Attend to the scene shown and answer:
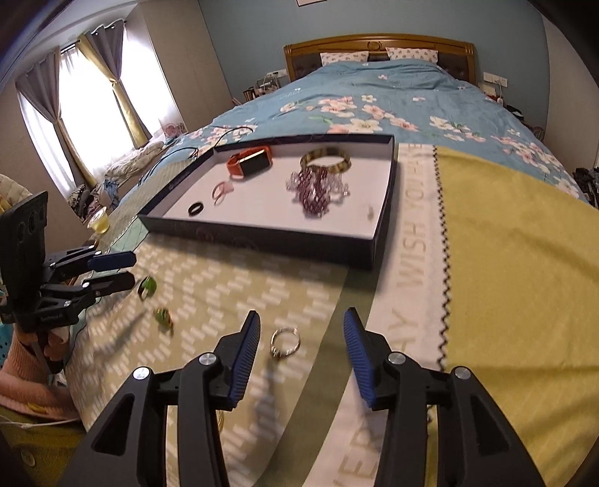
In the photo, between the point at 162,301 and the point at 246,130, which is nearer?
the point at 162,301

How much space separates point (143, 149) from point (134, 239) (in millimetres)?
2234

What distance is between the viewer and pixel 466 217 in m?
0.168

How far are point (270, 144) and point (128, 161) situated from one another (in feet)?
7.187

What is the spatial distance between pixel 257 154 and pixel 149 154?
2207mm

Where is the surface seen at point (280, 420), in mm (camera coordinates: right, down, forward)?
(-11, 91, 106)

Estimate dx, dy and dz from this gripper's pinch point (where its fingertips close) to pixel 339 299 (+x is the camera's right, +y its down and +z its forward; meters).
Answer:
(0.025, -0.010, 0.021)

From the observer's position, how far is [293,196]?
237 mm

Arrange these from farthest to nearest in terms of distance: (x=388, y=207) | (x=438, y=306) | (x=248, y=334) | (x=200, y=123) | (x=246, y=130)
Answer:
1. (x=200, y=123)
2. (x=246, y=130)
3. (x=388, y=207)
4. (x=438, y=306)
5. (x=248, y=334)

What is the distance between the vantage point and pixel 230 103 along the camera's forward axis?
7.701ft

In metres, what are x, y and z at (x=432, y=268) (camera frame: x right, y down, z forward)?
(0.095, 0.007, 0.147)

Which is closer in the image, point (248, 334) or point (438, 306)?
point (248, 334)

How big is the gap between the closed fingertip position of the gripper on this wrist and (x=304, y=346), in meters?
0.018

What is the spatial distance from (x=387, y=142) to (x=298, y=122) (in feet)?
1.281

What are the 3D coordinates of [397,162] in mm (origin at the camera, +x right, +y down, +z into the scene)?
(119, -119, 246)

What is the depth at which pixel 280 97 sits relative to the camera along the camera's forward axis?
3.413ft

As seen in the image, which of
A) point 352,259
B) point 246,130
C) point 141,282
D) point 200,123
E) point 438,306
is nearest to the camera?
point 438,306

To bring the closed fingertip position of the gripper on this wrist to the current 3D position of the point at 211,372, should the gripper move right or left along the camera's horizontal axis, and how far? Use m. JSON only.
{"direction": "left", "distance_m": 0.033}

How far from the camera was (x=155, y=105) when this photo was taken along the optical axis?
1.801m

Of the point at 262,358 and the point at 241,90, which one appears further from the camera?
the point at 241,90

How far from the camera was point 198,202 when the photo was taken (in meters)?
0.273

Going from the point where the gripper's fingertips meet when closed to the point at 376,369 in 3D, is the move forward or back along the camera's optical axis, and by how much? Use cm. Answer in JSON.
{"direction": "back", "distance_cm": 5.6}

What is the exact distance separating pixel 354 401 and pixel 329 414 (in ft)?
0.050

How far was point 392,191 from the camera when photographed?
20.1 cm

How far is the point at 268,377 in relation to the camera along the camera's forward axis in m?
0.125

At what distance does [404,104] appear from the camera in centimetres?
69.3

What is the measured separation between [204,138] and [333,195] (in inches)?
38.36
